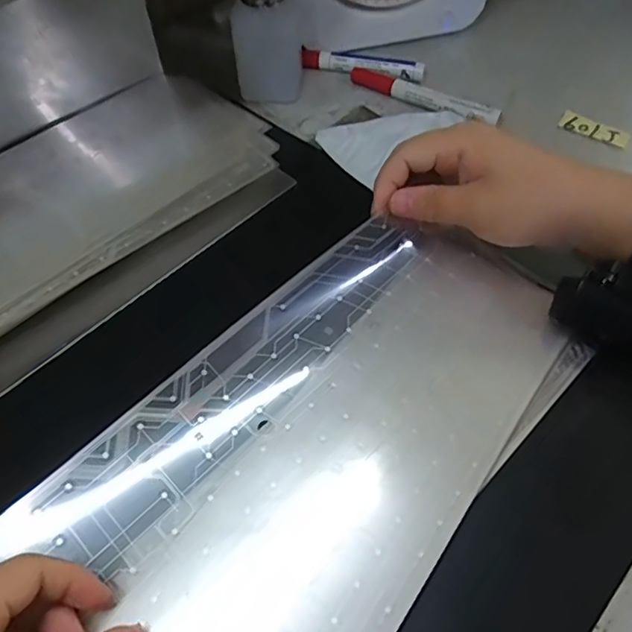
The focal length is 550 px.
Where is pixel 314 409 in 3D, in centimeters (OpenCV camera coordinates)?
(-0.1, 5.4, 31.9)

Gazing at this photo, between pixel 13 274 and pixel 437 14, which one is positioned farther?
pixel 437 14

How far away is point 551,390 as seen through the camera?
0.33 m

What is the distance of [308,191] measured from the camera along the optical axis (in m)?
0.62

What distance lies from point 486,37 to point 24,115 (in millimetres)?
454

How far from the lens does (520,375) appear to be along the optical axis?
33.5cm

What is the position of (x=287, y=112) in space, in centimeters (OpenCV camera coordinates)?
(-2.6, -18.4, 49.6)

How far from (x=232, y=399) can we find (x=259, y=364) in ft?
0.09

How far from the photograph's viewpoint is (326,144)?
0.45 meters

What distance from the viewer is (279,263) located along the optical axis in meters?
0.66

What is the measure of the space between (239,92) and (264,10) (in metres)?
0.08

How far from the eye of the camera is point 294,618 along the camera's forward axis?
26.0cm

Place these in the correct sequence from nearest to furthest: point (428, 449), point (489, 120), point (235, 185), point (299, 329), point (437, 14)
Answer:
point (428, 449) → point (299, 329) → point (235, 185) → point (489, 120) → point (437, 14)

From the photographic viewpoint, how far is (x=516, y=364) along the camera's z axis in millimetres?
340

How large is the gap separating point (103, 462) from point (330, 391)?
0.13m

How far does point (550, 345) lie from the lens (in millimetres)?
346

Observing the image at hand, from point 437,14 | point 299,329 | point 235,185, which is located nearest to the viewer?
point 299,329

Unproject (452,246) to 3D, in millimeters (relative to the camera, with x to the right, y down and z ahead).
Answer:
(95, -49, 381)

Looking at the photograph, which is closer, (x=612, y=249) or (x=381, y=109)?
(x=612, y=249)

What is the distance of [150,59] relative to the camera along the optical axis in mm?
475

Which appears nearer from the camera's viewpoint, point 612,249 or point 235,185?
point 612,249

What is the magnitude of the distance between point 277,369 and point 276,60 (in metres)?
0.29

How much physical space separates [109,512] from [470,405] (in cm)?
20.8
